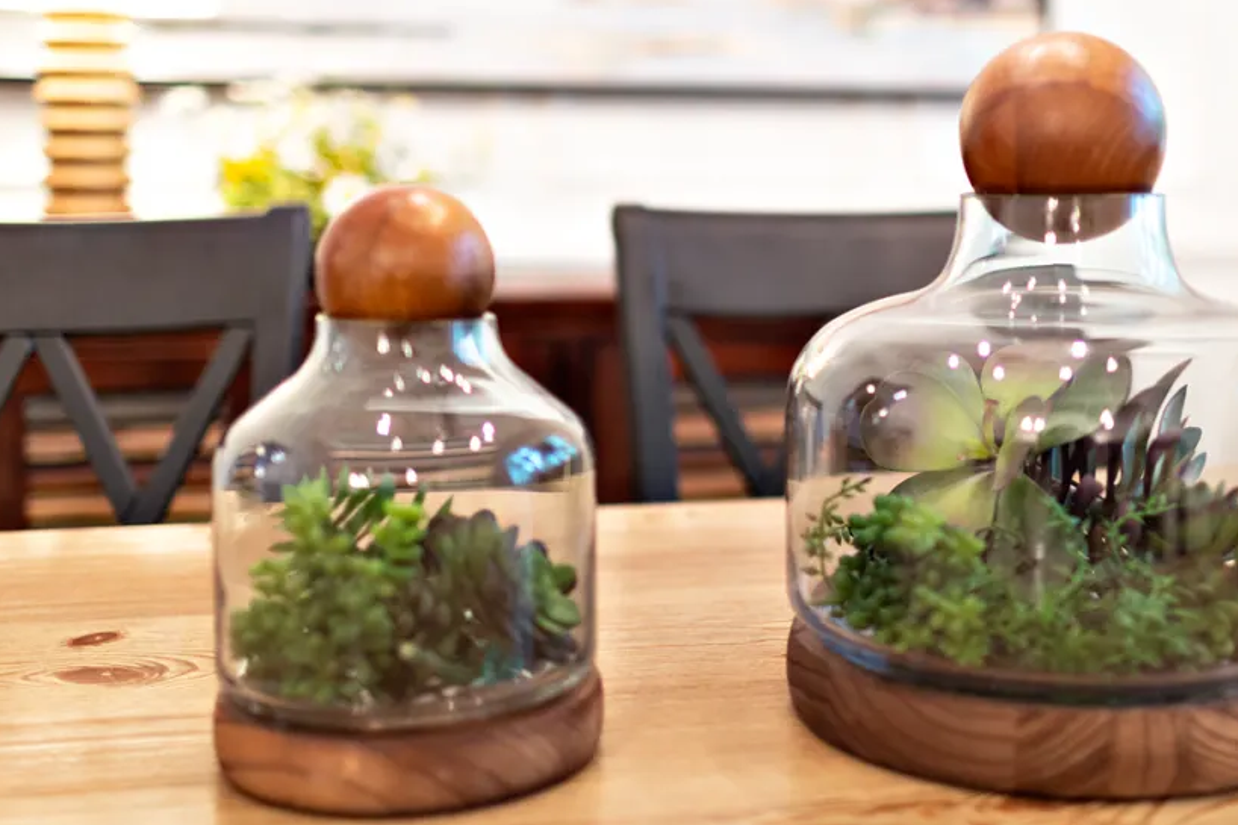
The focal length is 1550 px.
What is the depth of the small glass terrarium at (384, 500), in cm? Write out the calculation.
Edge pixels: (400, 185), (400, 816)
Actual size ≈ 22.7 cm
Apparent size = 816 - 185 = 631 px
Depth = focal length × actual size / apparent size = 1550 × 22.7 / 631 = 55.8 cm
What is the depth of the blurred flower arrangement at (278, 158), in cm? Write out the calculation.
Edge pixels: (159, 103), (432, 176)
Actual size ≈ 38.1 cm
Apparent size = √((432 - 159)² + (176 - 103)²) = 283 px
Depth = focal length × actual size / apparent size = 1550 × 38.1 / 283 = 208.7 cm
